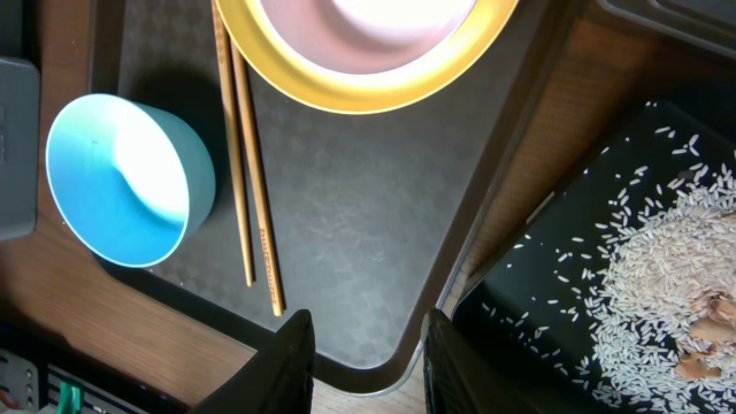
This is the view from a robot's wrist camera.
the dark brown serving tray @ (368, 230) separation from fingertips: 16.8 cm
the black tray @ (541, 299) approach depth from the gripper tips: 12.5 cm
end effector tip to the chopsticks distance: 19.9 cm
tool-frame up/down offset to the white bowl @ (368, 23): up 7.8 cm
the black tray @ (541, 299) lateral offset from the jaws: right 11.5 cm
Up/down (gripper camera) from the tool axis to the yellow plate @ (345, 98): up
the light blue bowl @ (127, 178) left/right of gripper: left
